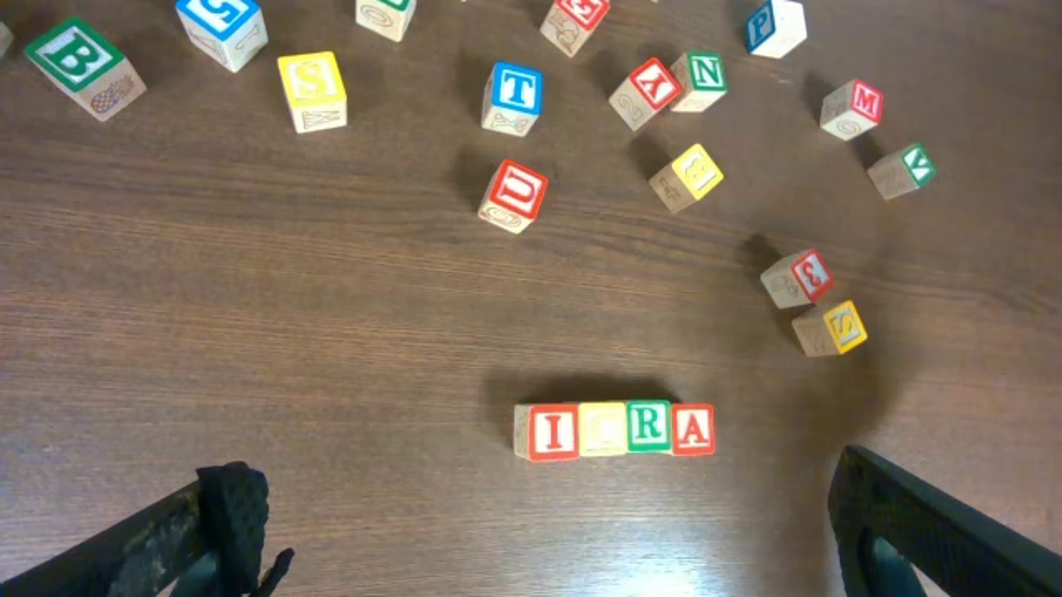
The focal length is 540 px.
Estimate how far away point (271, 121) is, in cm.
31.3
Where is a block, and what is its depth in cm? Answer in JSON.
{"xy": [75, 57], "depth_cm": 26.0}
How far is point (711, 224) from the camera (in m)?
0.398
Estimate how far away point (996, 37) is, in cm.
54.9
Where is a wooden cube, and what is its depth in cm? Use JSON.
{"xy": [316, 92], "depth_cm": 29.4}
